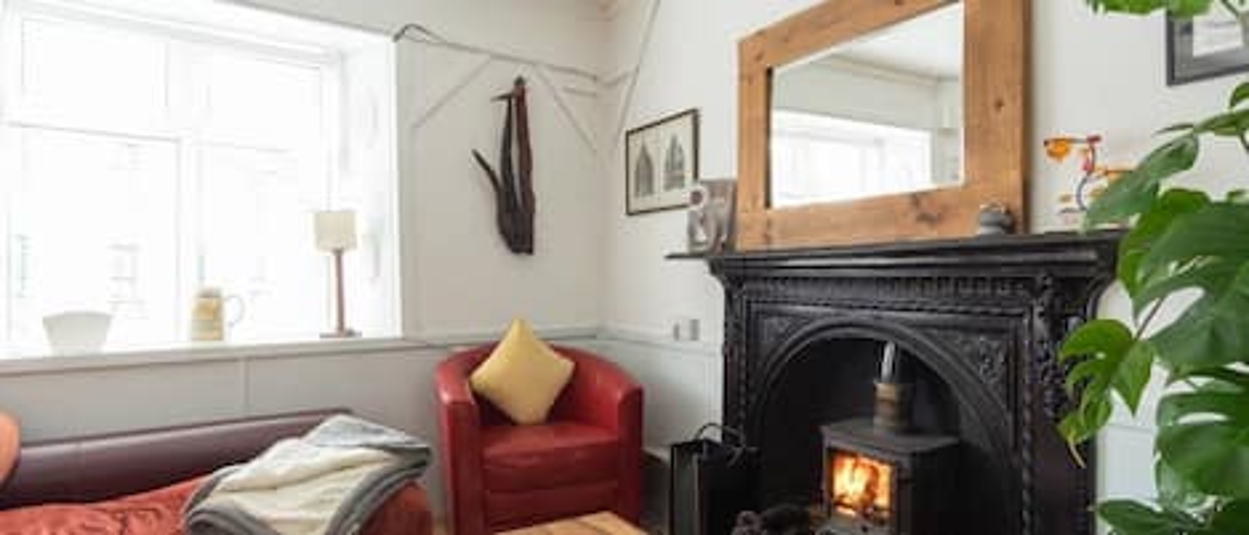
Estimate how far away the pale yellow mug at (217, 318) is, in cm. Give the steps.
Edges: (217, 286), (217, 342)
True span: about 23.5 cm
Span in the image = 342 - 286 = 56 px
Focal length: about 730 px
Distance from the camera = focal length * true span / span in the image = 730 * 23.5 / 56 = 306.3 cm
